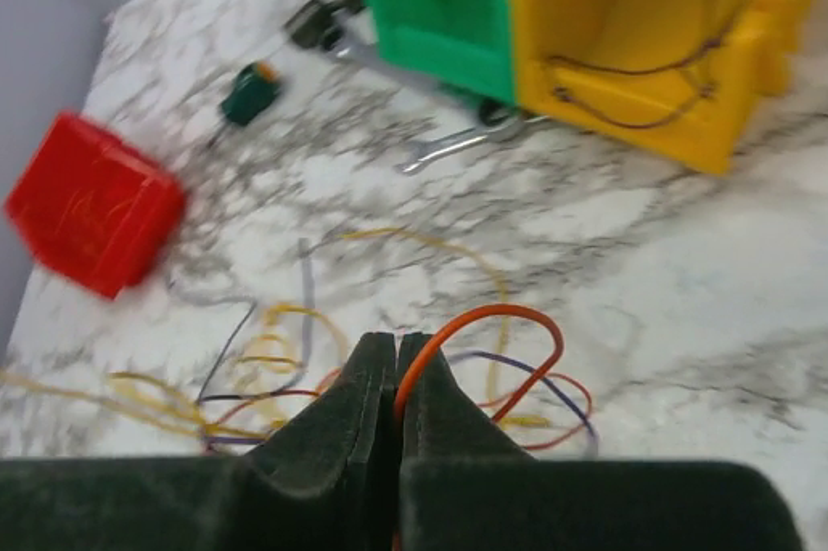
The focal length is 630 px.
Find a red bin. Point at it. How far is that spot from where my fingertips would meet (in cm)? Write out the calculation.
Where the fingertips would meet: at (402, 350), depth ≈ 14.9 cm
Red bin: at (94, 208), depth ≈ 63.3 cm
Ahead = object depth − fingertip depth = 63.3 − 14.9 = 48.4 cm
Right of the fingertips ≈ -33.2 cm
Down from the fingertips ≈ -7.9 cm
Straight-line distance = √(ahead² + right² + down²) = √(48.4² + (-33.2)² + (-7.9)²) = 59.2 cm
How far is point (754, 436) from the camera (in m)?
0.27
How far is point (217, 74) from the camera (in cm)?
62.6
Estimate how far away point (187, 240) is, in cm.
55.7
